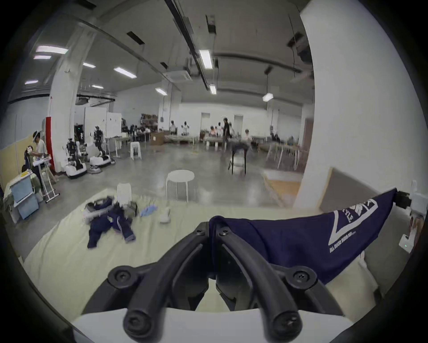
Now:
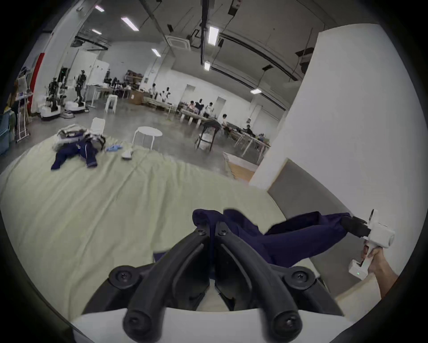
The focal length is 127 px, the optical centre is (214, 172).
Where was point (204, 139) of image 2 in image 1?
[237, 163]
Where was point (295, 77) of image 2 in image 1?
[298, 69]
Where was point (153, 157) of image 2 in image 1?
[193, 213]
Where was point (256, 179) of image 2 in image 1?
[302, 195]
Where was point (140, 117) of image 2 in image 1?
[166, 156]
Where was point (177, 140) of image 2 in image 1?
[210, 170]
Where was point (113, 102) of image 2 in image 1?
[137, 149]
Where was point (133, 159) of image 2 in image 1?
[172, 221]
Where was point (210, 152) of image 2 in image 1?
[245, 174]
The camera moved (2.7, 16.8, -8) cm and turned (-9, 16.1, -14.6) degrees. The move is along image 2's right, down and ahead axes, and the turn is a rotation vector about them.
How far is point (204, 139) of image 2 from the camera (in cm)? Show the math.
Match in image 1: (237, 163)
Lens distortion: small
With the camera's turn undone = (237, 163) rotated by (9, -16.1, 14.6) degrees = (206, 145)
Parallax in y = 145 - 139 = 6 px, too small to triangulate
Depth by eye ≈ 300.2 cm
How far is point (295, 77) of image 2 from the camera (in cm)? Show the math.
Match in image 1: (298, 69)
Lens distortion: too large to triangulate
Depth by eye ≈ 327.0 cm
